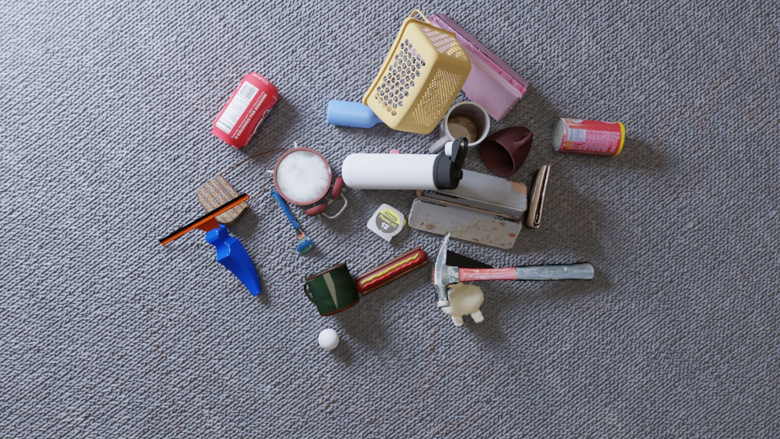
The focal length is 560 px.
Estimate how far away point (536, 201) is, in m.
1.061
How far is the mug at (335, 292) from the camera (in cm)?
107.7
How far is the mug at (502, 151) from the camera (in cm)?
107.6
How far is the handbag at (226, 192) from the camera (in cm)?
110.3
